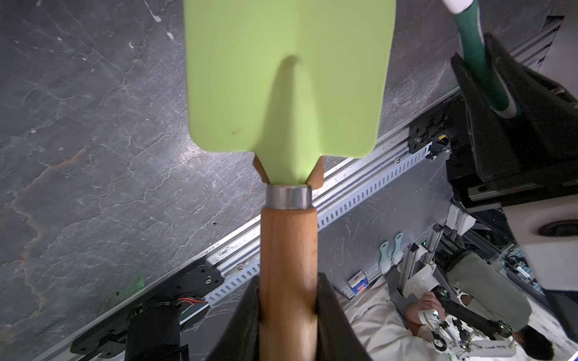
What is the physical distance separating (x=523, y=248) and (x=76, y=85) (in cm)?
32.4

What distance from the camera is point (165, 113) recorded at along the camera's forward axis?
19.1 centimetres

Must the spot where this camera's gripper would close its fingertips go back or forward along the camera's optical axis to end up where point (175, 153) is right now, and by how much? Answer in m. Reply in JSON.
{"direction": "forward", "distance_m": 0.117}

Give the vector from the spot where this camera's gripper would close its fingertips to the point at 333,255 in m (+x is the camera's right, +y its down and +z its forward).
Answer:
(0.107, 0.137, 0.391)

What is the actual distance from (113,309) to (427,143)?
0.581 m

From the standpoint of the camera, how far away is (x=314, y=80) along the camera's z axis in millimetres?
74

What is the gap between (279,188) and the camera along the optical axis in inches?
2.79

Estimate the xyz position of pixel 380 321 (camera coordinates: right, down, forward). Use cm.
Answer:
(39.1, 59.3, 85.8)

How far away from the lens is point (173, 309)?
29.9cm

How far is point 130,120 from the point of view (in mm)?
182

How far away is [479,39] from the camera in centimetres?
11.4

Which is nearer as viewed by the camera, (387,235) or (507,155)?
(507,155)

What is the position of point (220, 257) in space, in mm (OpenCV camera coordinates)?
(-108, 127, 322)

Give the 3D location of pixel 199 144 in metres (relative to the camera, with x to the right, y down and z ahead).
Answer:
(-0.031, -0.009, 0.070)

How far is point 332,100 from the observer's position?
7.6 centimetres

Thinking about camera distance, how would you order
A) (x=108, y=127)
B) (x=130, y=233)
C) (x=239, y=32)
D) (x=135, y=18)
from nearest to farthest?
(x=239, y=32) → (x=135, y=18) → (x=108, y=127) → (x=130, y=233)

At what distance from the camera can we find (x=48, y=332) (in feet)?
0.831

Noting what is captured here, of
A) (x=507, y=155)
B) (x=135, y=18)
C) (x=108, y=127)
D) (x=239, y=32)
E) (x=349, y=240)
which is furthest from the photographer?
(x=349, y=240)

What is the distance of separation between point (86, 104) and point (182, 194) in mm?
114

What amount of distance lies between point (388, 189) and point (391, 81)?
231 millimetres

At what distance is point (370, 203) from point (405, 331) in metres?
0.727

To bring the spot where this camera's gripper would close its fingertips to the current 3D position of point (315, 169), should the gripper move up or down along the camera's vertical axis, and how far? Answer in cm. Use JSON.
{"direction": "up", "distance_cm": 5.2}

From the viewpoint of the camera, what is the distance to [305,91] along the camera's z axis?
0.241 feet

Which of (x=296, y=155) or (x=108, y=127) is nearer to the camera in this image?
(x=296, y=155)

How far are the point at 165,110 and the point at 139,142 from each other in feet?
0.128

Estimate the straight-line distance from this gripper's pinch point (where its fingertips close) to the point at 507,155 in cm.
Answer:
15.5

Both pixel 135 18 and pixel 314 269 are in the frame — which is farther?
pixel 135 18
